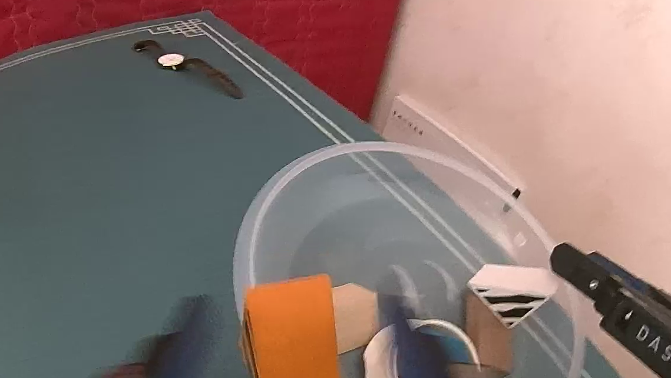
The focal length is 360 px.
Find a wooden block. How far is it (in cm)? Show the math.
Location: (352, 319)
Edges: (353, 283), (359, 348)
Apparent size = √((359 − 353)² + (348 − 283)²) = 65 px
Actual size ≈ 3.5 cm
Depth = focal length × actual size ÷ apparent size = 360 × 3.5 ÷ 65 = 19.4 cm
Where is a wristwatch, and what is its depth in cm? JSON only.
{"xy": [184, 63], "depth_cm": 35.5}
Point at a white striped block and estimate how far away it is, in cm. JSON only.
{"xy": [511, 295], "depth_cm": 18.4}
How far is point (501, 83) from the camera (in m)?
0.649
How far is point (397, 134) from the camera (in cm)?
93.2
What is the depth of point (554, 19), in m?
0.493
